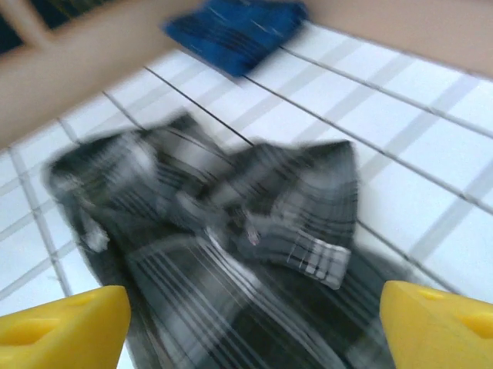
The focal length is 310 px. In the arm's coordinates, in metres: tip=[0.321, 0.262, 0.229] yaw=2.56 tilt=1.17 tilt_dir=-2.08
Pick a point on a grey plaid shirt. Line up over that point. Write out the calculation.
Grey plaid shirt: at (228, 247)
Spot straight below the gripper: below the picture
Offset right in the picture: about -0.051 m
Offset up in the picture: about 0.116 m
Picture right, in the arm's axes = (cos(yaw), sin(yaw)) = (cos(2.56), sin(2.56)) = (-0.836, 0.549)
Picture up, in the arm's axes = (-sin(yaw), cos(yaw)) = (-0.549, -0.836)
Move = offset right * picture right + offset up * picture up = -0.051 * (-0.836, 0.549) + 0.116 * (-0.549, -0.836) = (-0.021, -0.125) m
New position = tip + move = (0.321, 0.262) + (-0.021, -0.125) = (0.300, 0.137) m
Length of the move = sqrt((-0.021)^2 + (-0.125)^2) = 0.127 m
Lined up before moving (within 0.02 m)? 0.127 >= 0.02, so no
